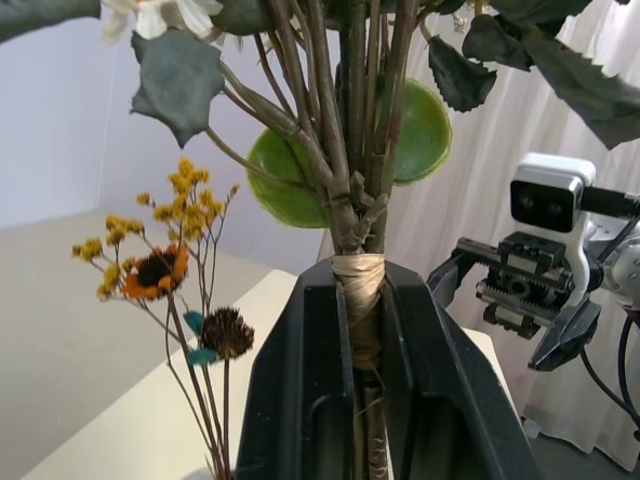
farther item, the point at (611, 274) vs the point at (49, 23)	the point at (611, 274)
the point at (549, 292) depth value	27.6 cm
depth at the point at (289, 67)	8.7 cm
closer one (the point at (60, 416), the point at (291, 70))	the point at (291, 70)
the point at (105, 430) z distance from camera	33.9 cm
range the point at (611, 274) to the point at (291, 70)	34.2 cm
